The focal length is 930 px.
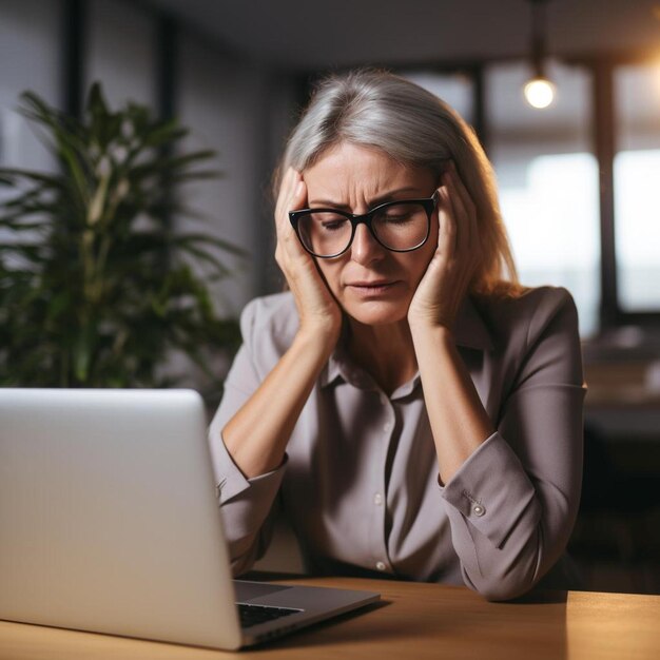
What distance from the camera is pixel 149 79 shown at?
5.43 m

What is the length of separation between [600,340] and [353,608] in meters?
5.55

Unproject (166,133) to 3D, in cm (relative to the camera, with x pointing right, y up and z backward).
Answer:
(-45, 54, -256)

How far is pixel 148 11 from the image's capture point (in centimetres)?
544

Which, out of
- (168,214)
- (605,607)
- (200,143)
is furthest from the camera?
(200,143)

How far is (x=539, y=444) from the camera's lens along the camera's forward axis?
1.26m

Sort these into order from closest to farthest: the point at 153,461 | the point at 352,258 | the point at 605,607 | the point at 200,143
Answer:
the point at 153,461, the point at 605,607, the point at 352,258, the point at 200,143

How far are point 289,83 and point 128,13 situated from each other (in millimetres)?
2035

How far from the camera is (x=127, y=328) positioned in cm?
245

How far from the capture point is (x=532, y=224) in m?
6.53

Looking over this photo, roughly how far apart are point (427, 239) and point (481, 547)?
44 cm

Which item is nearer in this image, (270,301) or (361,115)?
(361,115)

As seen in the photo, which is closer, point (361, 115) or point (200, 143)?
point (361, 115)

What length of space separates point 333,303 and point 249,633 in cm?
63

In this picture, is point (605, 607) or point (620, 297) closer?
point (605, 607)

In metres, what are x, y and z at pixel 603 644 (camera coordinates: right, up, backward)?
(0.27, -0.31, -0.92)

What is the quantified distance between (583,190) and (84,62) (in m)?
3.55

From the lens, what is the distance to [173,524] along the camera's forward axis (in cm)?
85

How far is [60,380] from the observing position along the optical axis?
2389 mm

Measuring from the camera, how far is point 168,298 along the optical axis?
2477mm

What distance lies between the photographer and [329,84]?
151 centimetres

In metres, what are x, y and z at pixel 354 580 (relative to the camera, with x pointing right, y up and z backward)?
(0.03, -0.34, -1.24)

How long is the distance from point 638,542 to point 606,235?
2.77m
